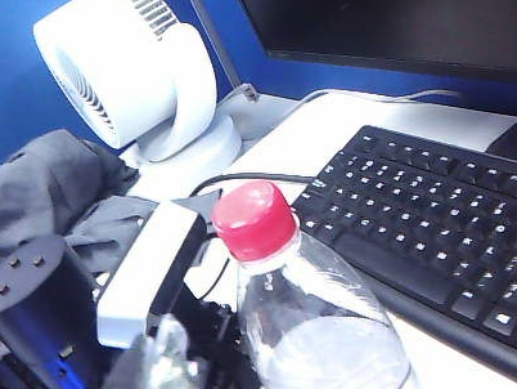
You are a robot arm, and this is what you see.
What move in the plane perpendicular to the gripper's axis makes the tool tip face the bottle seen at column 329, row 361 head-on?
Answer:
right by 2.3 in, then down by 5.3 in
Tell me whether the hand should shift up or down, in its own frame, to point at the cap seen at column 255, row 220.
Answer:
down
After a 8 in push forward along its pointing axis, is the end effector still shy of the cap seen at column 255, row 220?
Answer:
nope
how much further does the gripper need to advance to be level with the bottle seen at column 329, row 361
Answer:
3.7 in
